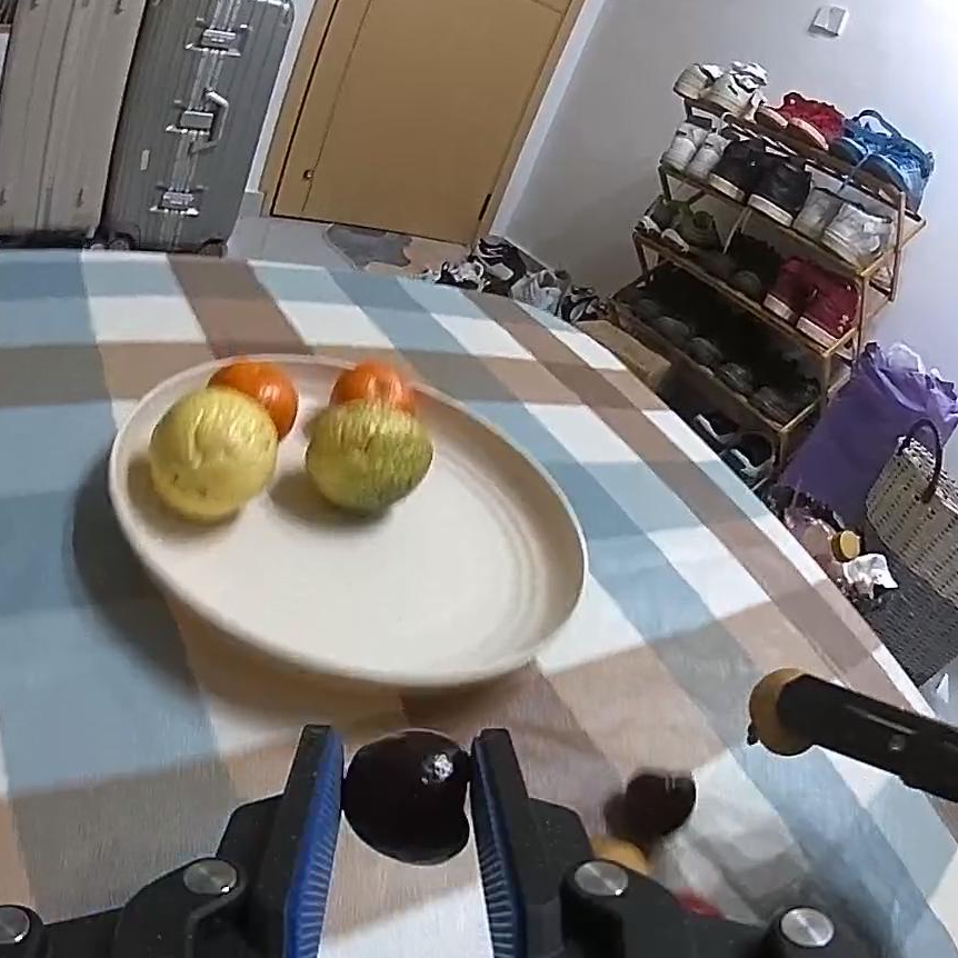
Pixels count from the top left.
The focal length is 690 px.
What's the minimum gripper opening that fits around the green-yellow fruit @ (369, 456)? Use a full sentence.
For the green-yellow fruit @ (369, 456), the width is 0.048m.

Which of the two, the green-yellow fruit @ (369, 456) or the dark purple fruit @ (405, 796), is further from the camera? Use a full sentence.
Between the green-yellow fruit @ (369, 456) and the dark purple fruit @ (405, 796), the one lying at greater depth is the green-yellow fruit.

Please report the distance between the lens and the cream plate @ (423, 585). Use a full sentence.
In this image, the depth of the cream plate @ (423, 585) is roughly 0.275m.

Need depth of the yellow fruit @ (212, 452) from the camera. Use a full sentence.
The yellow fruit @ (212, 452) appears at a camera distance of 0.230m.

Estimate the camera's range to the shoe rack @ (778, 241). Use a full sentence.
The shoe rack @ (778, 241) has a depth from the camera of 1.411m.

